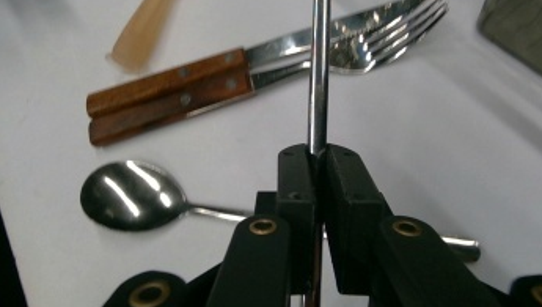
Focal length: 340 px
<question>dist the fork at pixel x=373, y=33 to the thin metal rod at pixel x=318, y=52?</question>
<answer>approximately 108 mm</answer>
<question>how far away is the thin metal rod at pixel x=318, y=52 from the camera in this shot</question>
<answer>approximately 90 mm</answer>
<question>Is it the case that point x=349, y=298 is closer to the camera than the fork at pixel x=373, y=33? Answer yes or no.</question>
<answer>yes</answer>
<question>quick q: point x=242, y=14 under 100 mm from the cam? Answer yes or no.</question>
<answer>no</answer>
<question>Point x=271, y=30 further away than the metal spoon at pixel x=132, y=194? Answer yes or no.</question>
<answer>yes</answer>
